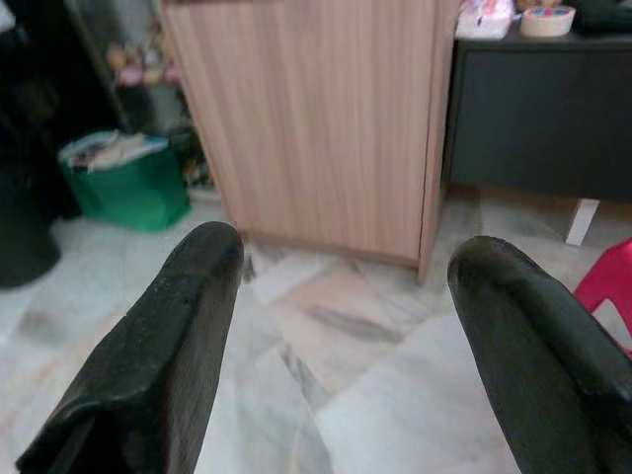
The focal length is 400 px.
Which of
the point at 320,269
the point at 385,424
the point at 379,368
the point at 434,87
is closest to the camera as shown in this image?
the point at 434,87

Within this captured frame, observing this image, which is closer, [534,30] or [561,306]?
[561,306]

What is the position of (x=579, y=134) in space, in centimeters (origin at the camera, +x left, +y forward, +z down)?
(-56.0, 85.5, -21.8)

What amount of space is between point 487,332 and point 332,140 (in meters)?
0.822

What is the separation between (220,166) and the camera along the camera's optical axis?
1043 millimetres

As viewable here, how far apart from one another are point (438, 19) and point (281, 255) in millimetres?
776

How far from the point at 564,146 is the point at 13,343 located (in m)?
1.456

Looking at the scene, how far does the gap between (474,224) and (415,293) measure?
0.356 metres

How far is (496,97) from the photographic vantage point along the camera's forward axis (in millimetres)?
859

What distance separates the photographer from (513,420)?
3.05 inches

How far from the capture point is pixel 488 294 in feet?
0.276

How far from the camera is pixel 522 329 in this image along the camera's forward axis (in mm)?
71

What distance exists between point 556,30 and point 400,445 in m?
0.876

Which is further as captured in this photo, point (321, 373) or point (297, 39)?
point (321, 373)

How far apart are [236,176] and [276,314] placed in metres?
0.377

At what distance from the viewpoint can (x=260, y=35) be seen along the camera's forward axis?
0.771 meters

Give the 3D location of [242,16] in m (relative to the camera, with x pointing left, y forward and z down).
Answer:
(0.146, 0.757, -0.418)

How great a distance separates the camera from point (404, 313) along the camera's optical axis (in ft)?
3.337

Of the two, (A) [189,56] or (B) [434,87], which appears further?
(A) [189,56]

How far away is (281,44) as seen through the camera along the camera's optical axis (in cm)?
76.8

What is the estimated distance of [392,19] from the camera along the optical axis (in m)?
0.670

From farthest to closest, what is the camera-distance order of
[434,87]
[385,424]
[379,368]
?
1. [379,368]
2. [385,424]
3. [434,87]

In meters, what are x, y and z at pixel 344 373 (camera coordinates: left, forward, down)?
(-0.056, 0.904, 0.311)
